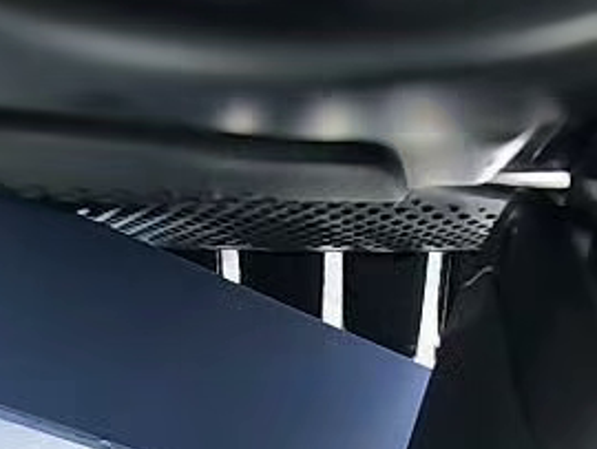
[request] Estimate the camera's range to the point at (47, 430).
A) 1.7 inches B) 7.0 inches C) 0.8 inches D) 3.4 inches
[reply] D
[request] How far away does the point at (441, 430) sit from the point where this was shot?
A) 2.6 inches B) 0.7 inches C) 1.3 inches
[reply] A
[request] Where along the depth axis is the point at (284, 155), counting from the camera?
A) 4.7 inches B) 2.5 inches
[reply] B
